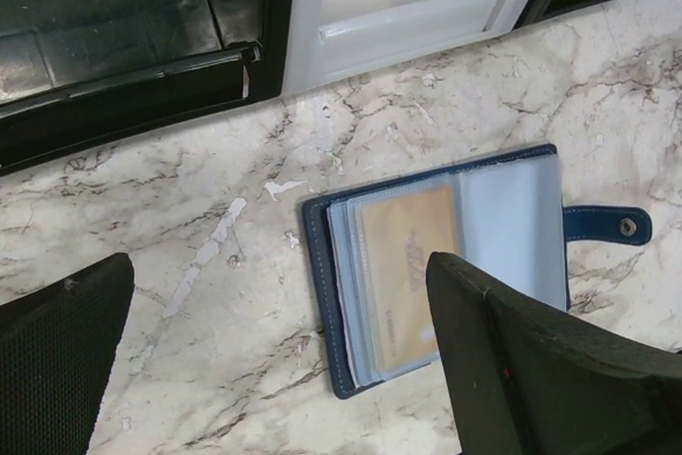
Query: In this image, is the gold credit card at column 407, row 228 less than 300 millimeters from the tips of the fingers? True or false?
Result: True.
